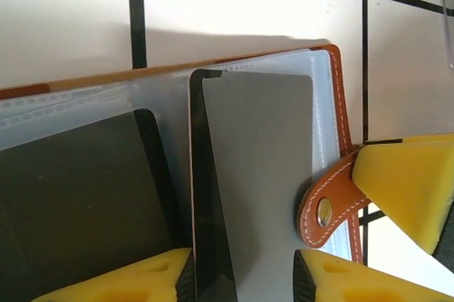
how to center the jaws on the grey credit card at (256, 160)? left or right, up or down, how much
Right by 0.3 centimeters / up by 1.8 centimeters
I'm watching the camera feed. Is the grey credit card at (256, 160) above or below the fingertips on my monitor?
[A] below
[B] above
B
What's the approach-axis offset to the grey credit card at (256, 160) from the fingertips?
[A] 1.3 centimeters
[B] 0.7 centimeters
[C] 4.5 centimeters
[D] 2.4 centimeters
D
